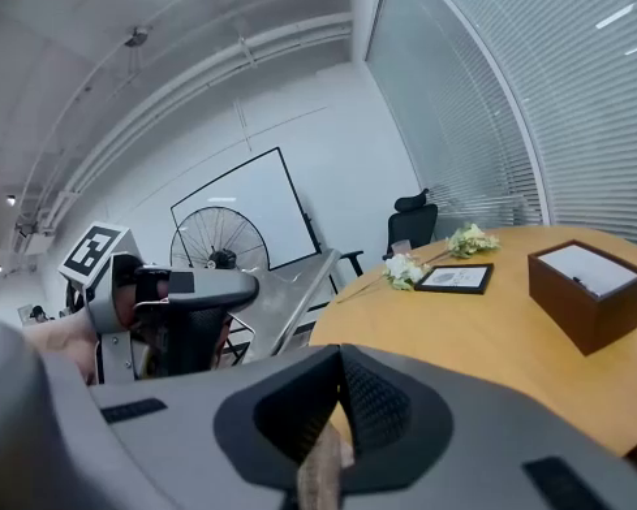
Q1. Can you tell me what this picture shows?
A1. A wide-angle view from a gripper shows a room with a rounded table holding white flowers, a framed picture and a brown box, with a second gripper, a large fan, a whiteboard and an office chair nearby.

Q2. Which is closer to where the photo was taken from, pixel (439, 220) or the point at pixel (293, 290)? Use a full sentence.
A2. Looking at pixel (439, 220) and the point at pixel (293, 290), what sits nearer the lens is the point at pixel (293, 290).

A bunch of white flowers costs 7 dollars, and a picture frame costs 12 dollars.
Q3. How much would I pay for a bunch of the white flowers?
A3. 7 dollars

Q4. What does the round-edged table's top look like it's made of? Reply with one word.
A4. Wood

Q5. Estimate how far pixel (447, 323) lies from the point at pixel (293, 290) in the physical scene. Use a full sentence.
A5. As the crow flies, the point at pixel (293, 290) to pixel (447, 323) is 1.2 feet.

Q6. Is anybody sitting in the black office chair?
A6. No, the chair is empty.

Q7. How far off is pixel (344, 202) from pixel (183, 152)? Use a full sentence.
A7. A string stretched from pixel (183, 152) to pixel (344, 202) would measure 6.3 feet.

Q8. Judging from the image, how far is pixel (439, 220) from pixel (375, 113)? Use a full sentence.
A8. The segment joining pixel (439, 220) and pixel (375, 113) has a length of 3.8 feet.

